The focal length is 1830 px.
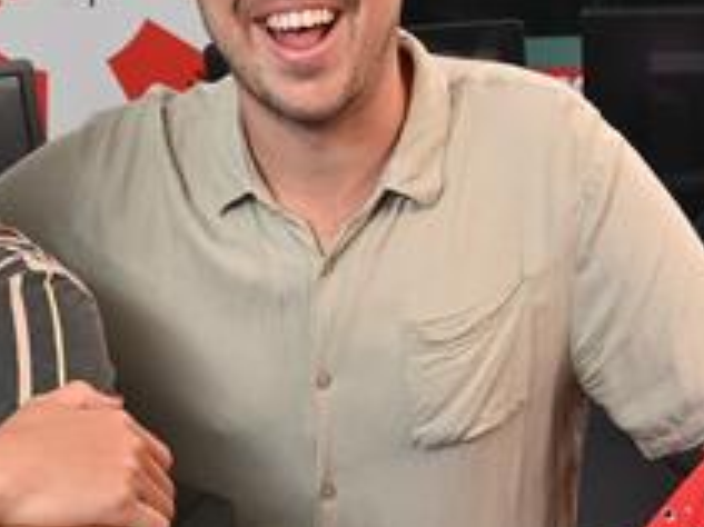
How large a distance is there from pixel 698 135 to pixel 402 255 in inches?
36.2

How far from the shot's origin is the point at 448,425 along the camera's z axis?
1567 mm

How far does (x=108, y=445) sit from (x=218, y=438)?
0.29 m

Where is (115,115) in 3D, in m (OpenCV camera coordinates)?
(-0.22, -0.14, 1.75)

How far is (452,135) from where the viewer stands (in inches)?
65.3

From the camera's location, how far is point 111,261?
1649mm

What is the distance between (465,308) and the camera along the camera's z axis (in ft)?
5.21

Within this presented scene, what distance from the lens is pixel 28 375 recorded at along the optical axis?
1417 mm

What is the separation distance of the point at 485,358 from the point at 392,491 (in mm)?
144

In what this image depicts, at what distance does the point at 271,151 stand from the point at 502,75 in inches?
9.7

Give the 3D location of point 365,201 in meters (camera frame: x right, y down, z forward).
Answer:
(0.01, -0.05, 1.62)

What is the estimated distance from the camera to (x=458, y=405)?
5.12 ft

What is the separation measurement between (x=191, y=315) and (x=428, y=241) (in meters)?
0.22

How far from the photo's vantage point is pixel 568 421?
171 cm

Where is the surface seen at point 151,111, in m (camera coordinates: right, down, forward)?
(-0.19, -0.14, 1.73)

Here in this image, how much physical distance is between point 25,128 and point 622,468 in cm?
81

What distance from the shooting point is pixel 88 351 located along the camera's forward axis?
1.45 m

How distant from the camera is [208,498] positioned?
4.62 ft
